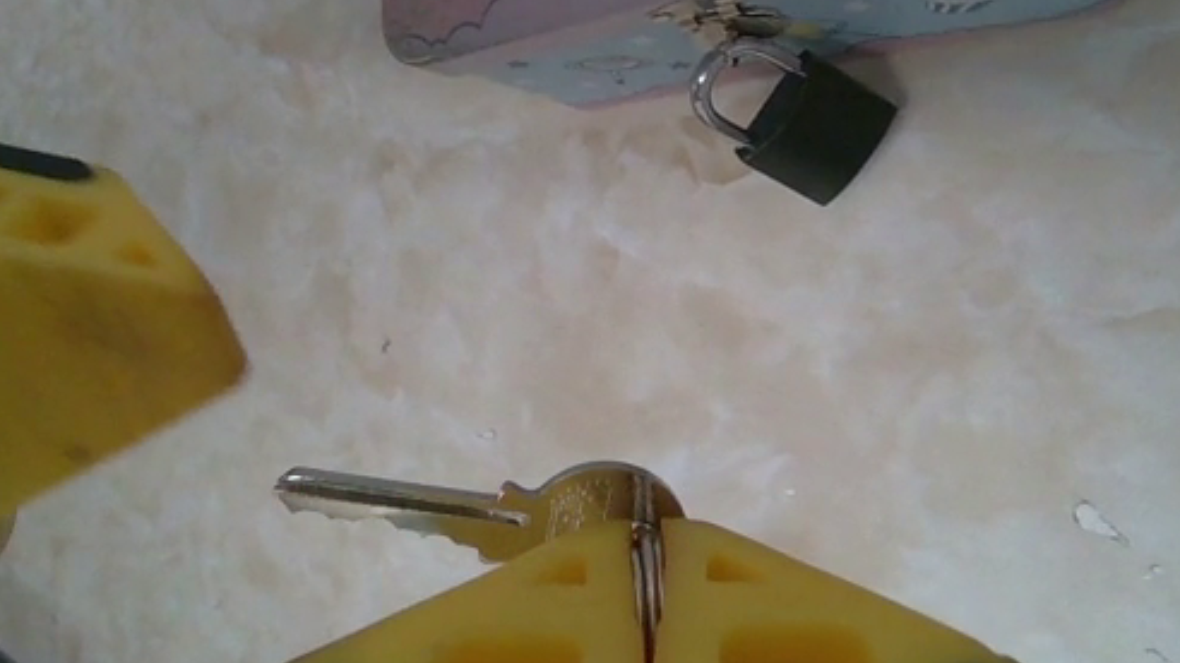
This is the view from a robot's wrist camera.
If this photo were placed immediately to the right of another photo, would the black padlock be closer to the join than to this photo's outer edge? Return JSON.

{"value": "no"}

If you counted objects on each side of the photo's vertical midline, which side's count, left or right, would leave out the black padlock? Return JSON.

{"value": "left"}

